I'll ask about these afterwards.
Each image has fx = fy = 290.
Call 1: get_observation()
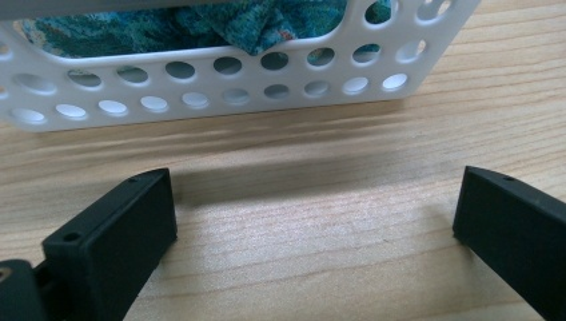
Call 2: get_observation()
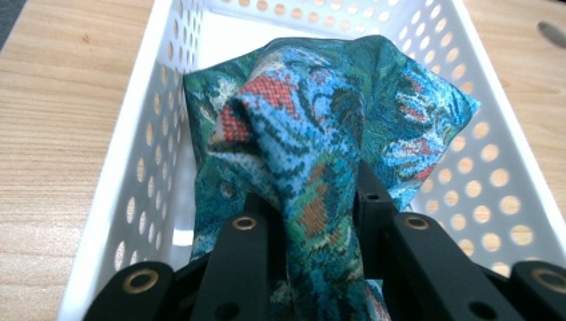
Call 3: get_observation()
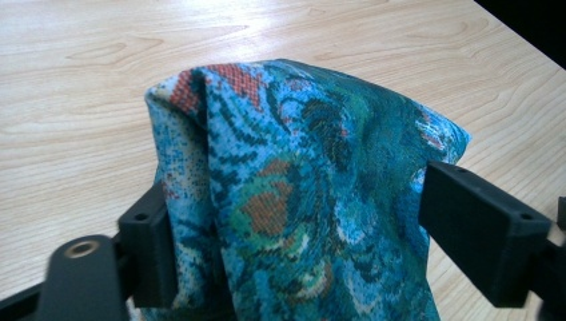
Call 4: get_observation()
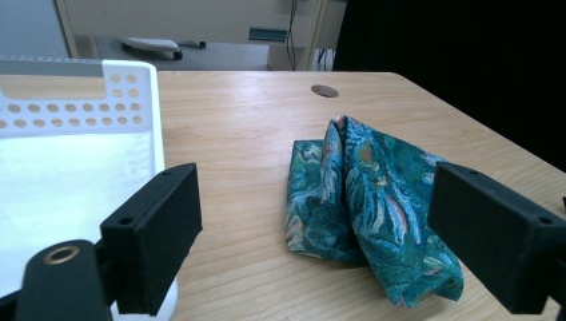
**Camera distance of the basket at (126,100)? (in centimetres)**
about 29.0 centimetres

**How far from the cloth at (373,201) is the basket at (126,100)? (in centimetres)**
about 25.5 centimetres

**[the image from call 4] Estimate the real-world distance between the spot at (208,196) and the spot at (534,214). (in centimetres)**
about 23.2 centimetres

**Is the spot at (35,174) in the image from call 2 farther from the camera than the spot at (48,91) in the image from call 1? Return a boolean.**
true

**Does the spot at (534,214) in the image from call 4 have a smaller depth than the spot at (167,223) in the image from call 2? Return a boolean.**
true

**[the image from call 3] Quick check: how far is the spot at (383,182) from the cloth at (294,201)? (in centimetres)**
about 4.5 centimetres

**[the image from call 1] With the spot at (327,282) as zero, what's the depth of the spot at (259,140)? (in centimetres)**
about 2.1 centimetres

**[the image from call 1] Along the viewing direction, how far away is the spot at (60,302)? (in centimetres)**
about 5.1 centimetres

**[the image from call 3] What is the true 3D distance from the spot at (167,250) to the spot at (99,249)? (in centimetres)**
about 1.3 centimetres

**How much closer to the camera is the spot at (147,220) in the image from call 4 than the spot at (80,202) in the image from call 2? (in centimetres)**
8.0 centimetres

